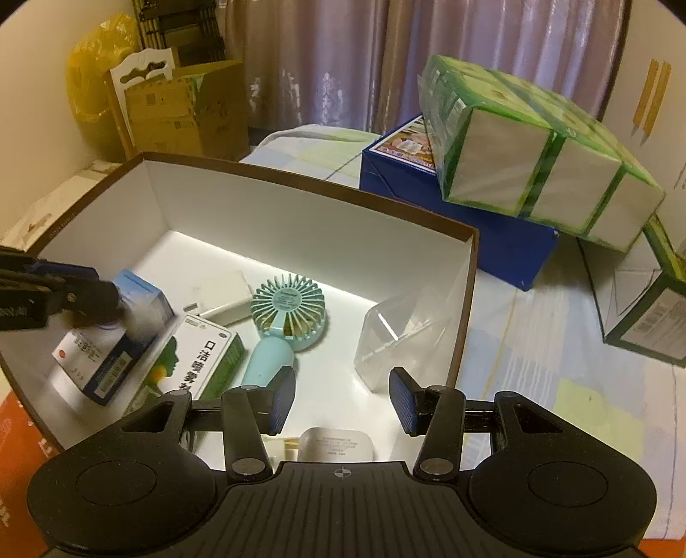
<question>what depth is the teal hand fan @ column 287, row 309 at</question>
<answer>25.9 cm.</answer>
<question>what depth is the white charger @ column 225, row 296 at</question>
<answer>27.4 cm.</answer>
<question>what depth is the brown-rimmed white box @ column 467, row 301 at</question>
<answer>17.2 cm.</answer>
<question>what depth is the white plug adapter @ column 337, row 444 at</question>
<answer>19.3 cm.</answer>
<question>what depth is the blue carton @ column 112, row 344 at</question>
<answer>21.9 cm.</answer>
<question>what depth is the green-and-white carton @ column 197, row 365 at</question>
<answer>22.6 cm.</answer>
